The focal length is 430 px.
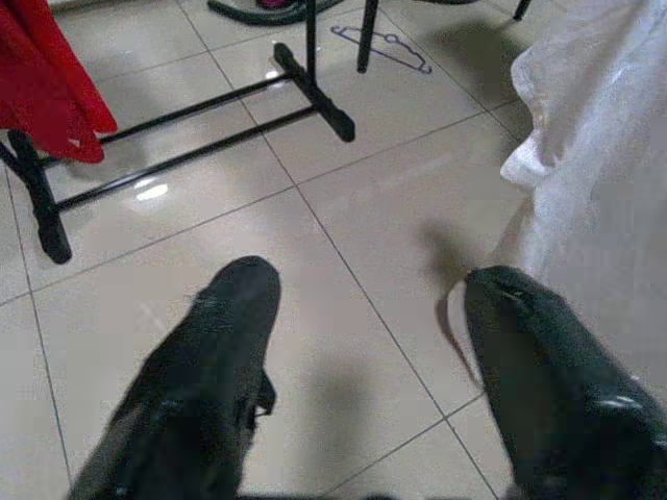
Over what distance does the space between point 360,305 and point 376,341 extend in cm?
7.3

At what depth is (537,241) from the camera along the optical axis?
411 mm

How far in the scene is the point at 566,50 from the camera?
1.122ft

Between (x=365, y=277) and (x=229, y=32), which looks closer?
(x=365, y=277)

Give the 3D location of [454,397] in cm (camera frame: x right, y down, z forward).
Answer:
(20.2, 24.8, 71.5)

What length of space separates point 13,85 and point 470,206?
824 mm

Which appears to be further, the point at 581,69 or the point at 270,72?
the point at 270,72

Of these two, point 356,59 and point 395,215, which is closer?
point 395,215

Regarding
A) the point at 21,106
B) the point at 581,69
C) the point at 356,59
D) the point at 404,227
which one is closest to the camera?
the point at 581,69

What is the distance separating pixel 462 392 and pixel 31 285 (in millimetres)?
797

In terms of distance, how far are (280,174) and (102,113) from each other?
36.0 cm

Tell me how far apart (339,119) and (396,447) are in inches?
27.67

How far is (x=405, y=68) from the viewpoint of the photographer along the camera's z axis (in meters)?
1.122

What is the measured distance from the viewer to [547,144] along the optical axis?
14.51 inches

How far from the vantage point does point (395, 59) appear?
113.9 cm

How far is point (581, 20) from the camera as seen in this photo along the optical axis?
12.94 inches

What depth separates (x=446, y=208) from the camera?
89.9cm

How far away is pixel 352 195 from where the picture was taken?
2.985 ft

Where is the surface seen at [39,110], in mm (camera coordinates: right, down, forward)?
(-453, -215, 639)

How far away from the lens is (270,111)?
40.14 inches

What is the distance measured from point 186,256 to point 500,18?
44.80 inches

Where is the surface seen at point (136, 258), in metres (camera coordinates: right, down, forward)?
(-0.385, 0.014, 0.809)

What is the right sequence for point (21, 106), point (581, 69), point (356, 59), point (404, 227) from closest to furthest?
point (581, 69), point (21, 106), point (404, 227), point (356, 59)
